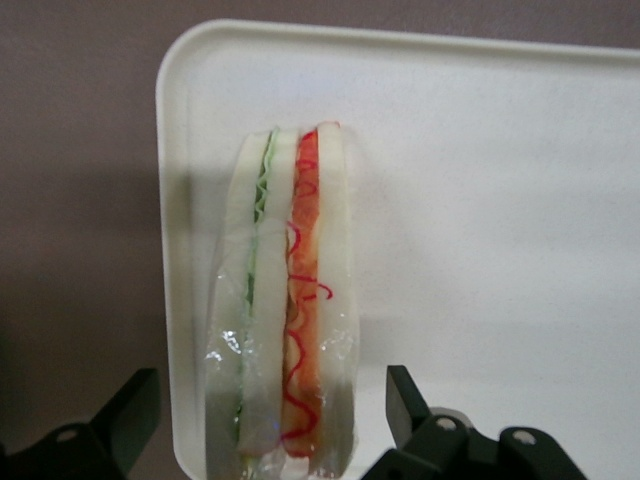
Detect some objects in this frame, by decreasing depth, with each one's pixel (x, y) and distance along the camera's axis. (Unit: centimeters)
white tray: [495, 185], 19.7 cm
wrapped sandwich: [281, 358], 12.6 cm

